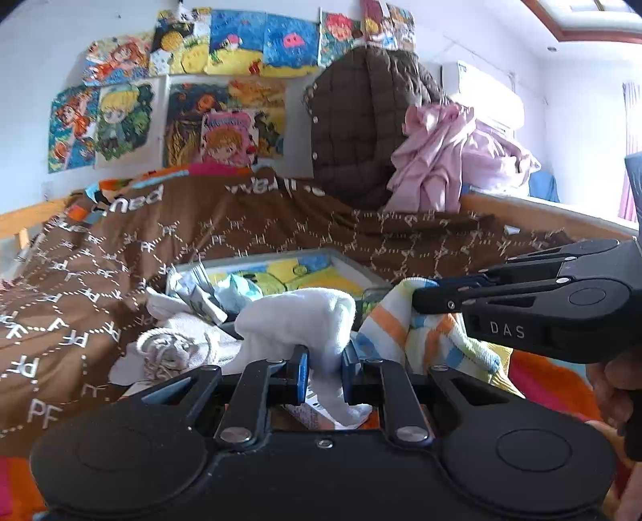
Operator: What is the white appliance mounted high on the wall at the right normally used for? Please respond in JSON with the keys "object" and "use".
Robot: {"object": "air conditioner", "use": "cooling the air in a room"}
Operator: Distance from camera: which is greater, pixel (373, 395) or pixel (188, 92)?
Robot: pixel (188, 92)
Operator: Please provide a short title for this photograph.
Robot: Robotic Gripper Before a Pile of Cloth Items
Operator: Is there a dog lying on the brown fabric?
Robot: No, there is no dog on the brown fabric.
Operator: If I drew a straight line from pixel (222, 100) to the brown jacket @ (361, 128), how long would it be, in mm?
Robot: 620 millimetres
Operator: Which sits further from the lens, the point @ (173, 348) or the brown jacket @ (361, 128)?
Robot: the brown jacket
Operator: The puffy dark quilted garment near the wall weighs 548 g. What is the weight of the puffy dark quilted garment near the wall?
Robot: 548 g
